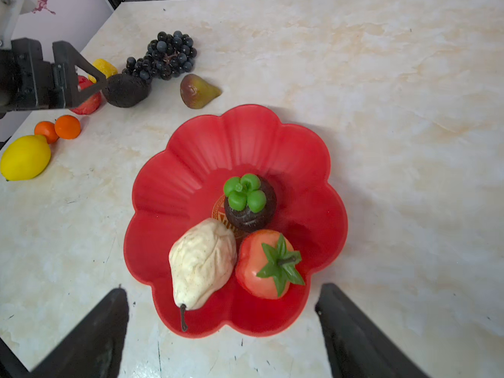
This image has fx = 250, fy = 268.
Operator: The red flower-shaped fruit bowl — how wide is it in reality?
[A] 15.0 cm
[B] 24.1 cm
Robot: [B] 24.1 cm
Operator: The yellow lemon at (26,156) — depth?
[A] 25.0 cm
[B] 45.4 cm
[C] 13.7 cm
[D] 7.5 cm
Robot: [B] 45.4 cm
